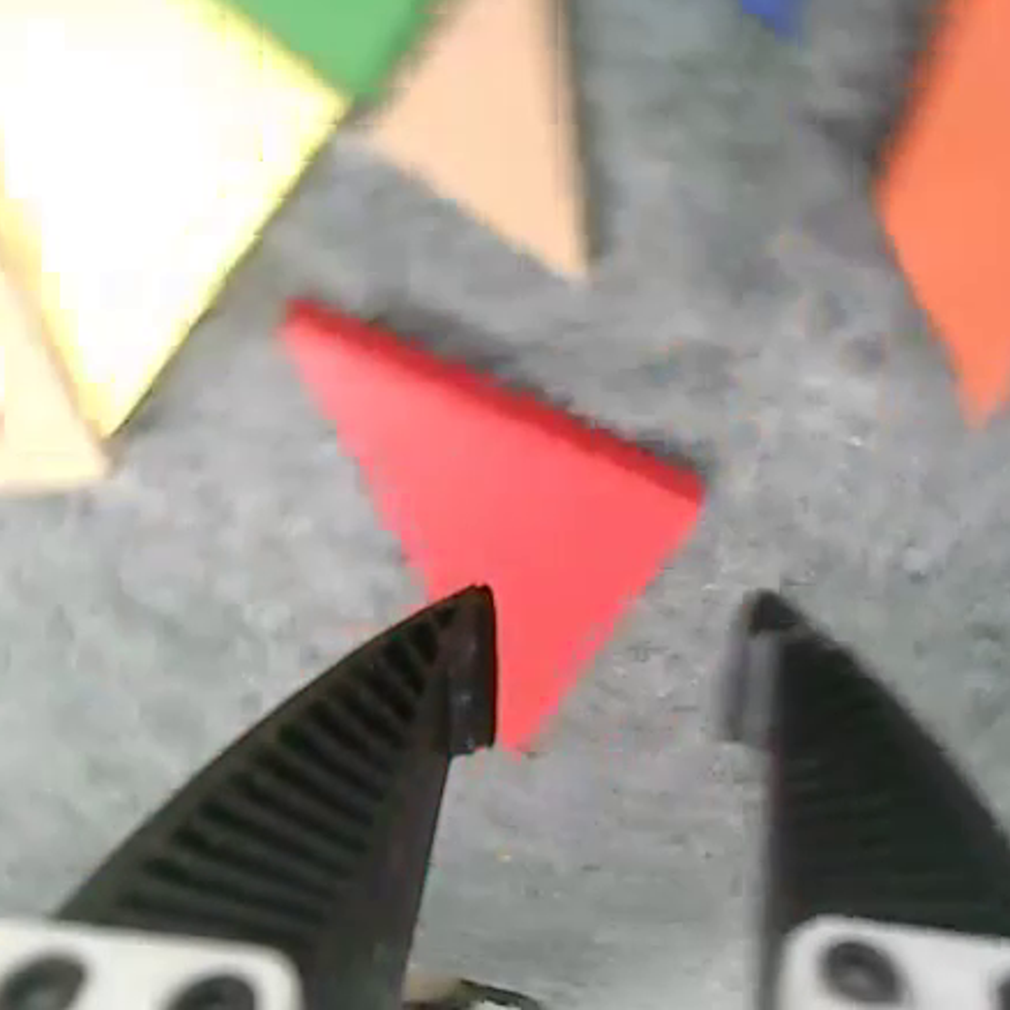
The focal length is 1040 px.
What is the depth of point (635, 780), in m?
0.21
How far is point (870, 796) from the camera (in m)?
0.09
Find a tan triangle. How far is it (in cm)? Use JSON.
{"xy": [499, 121], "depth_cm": 12.9}
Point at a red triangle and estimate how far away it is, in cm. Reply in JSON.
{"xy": [499, 494], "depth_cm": 16.5}
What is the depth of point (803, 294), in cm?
14.9
